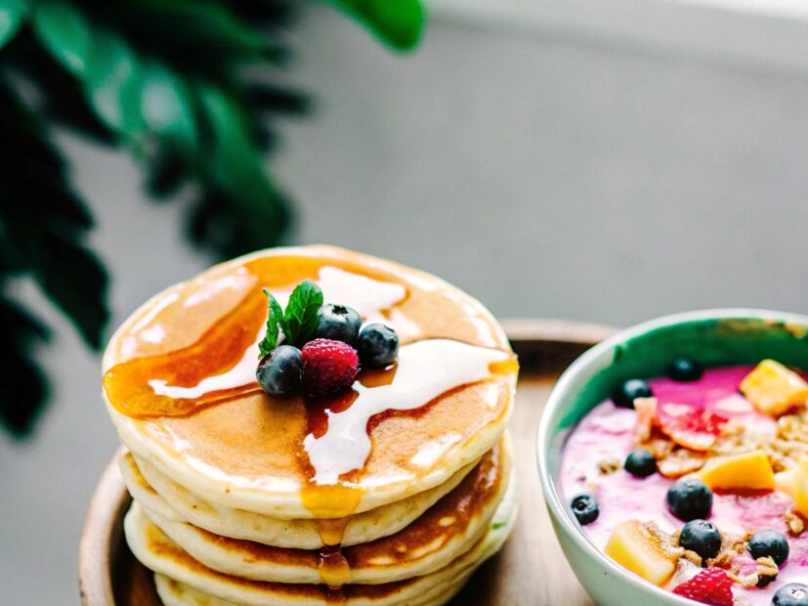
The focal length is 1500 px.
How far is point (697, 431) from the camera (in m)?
0.461
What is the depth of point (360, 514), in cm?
41.5
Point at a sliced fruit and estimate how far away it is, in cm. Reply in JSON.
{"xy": [642, 550], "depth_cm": 41.3}
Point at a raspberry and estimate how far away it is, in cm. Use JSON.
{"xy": [708, 588], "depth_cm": 39.8}
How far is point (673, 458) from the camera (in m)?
0.451
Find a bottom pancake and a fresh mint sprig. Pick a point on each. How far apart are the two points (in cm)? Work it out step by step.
Bottom pancake: pixel (302, 598), depth ≈ 41.8 cm
Fresh mint sprig: pixel (292, 317), depth ≈ 43.1 cm
Difference across the image ≈ 7.9 cm
Depth difference = 43.1 - 41.8 = 1.3 cm
Distance = √(difference across the image² + depth difference²) = √(7.9² + 1.3²) = 8.0 cm
